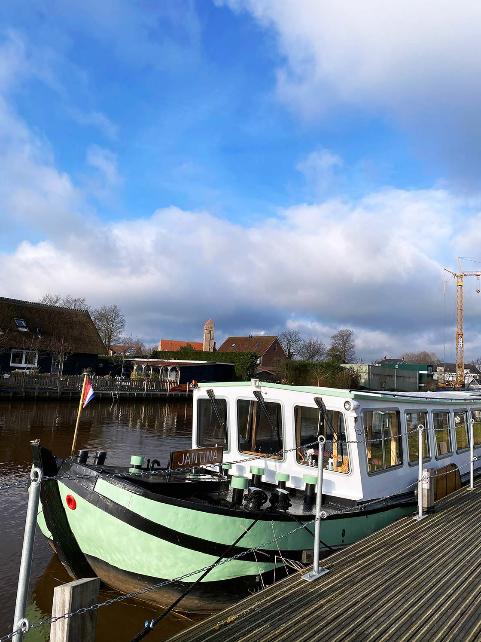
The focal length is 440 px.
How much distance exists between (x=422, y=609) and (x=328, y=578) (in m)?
1.02

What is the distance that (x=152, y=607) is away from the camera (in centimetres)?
620

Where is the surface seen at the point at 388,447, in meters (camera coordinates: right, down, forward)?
(2.59, 2.22, 7.68)

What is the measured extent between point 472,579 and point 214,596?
10.4 feet

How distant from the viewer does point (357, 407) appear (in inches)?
267

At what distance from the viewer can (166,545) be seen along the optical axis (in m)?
5.44

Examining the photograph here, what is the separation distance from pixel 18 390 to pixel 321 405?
2770 centimetres

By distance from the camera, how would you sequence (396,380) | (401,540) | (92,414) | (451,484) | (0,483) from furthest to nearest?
(396,380)
(92,414)
(0,483)
(451,484)
(401,540)

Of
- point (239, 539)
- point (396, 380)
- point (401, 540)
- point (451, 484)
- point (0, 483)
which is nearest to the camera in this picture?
point (239, 539)

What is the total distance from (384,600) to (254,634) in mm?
1542

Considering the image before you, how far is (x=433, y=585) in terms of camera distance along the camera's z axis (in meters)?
5.04

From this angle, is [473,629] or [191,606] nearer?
[473,629]

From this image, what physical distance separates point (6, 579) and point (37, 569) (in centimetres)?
68

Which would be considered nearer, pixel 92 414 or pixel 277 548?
pixel 277 548

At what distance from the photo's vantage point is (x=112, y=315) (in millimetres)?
63844

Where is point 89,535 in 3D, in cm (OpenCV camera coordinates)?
(-200, 284, 582)

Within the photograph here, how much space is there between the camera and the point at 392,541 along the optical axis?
6.32m

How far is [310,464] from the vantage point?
7371 mm

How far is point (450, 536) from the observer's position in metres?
6.62

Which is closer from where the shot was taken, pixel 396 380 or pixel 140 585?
pixel 140 585

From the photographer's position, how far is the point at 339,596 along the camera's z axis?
465 centimetres

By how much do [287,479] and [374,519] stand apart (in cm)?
162

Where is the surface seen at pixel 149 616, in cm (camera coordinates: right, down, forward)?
(-126, 410, 611)
